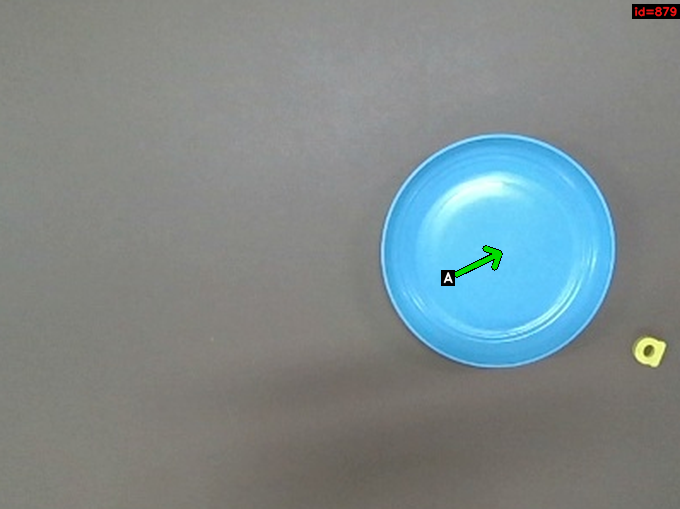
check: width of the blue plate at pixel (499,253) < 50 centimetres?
Yes.

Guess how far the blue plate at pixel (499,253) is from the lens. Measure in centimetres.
57.5 centimetres.

